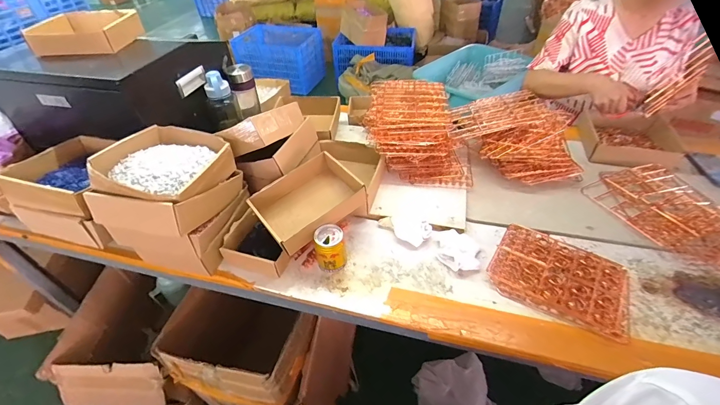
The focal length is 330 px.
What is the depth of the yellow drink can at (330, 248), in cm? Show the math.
Endpoints: (327, 223), (333, 271)
Real size ≈ 10.4 cm
Size in the image = √((333 - 327)² + (271 - 223)²) = 48 px
Depth = focal length · real size / size in the image = 330 · 10.4 / 48 = 71.5 cm
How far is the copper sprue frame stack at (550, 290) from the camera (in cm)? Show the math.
Endpoints: (490, 261), (630, 317)
Real size ≈ 31.0 cm
Size in the image = √((630 - 490)² + (317 - 261)²) = 151 px
Depth = focal length · real size / size in the image = 330 · 31.0 / 151 = 67.7 cm
